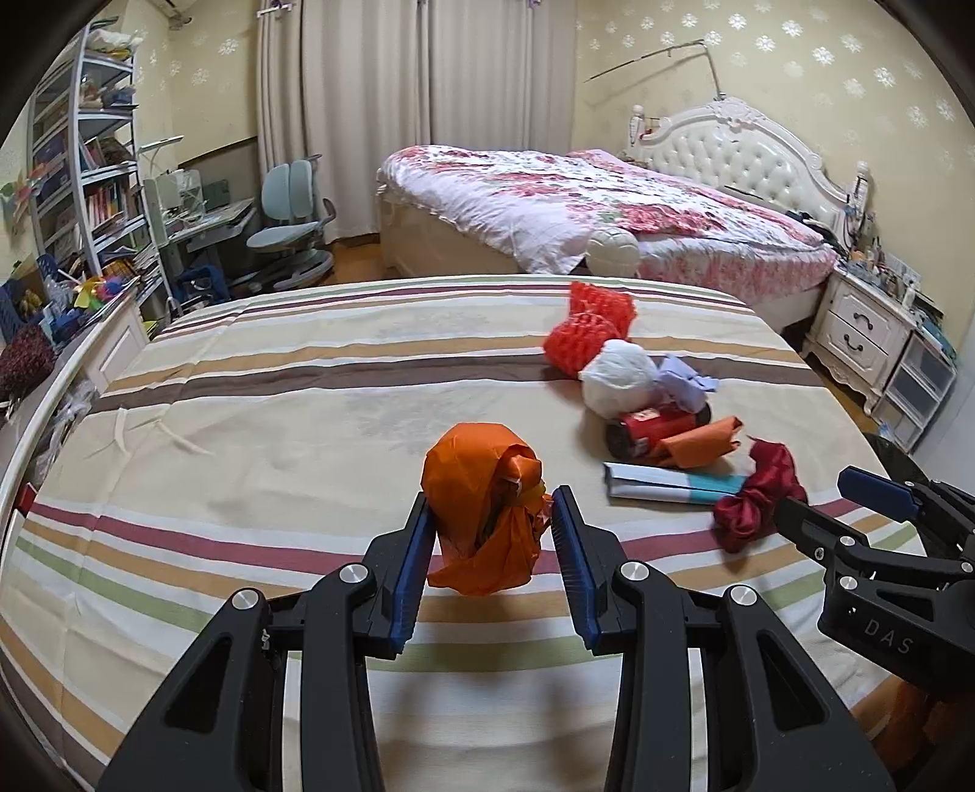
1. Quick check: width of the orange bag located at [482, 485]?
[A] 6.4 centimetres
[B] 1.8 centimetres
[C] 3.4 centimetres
C
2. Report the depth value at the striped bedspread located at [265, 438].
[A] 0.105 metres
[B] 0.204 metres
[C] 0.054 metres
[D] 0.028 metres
B
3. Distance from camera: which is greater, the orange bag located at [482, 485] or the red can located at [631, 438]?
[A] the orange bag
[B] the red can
B
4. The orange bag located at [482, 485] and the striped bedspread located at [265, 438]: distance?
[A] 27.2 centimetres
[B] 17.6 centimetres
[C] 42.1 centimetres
B
